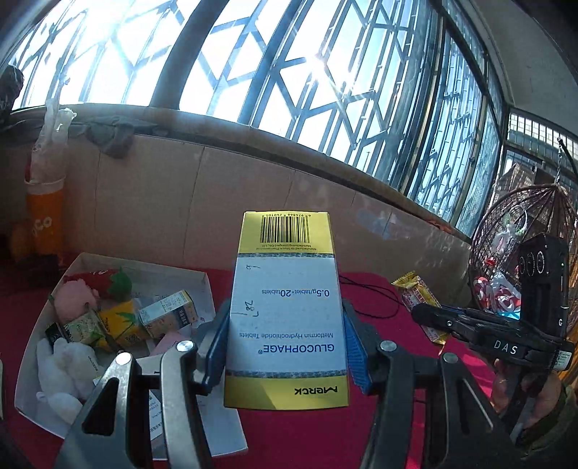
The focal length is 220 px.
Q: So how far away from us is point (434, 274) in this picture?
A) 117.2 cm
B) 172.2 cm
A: A
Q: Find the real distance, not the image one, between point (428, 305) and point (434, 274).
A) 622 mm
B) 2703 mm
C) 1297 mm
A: C
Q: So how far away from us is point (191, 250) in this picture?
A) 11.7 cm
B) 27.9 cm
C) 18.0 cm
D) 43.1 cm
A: D
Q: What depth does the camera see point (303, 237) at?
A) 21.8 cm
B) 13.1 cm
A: B
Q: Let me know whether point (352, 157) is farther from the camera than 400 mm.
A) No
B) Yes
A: B
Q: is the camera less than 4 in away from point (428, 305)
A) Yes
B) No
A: B
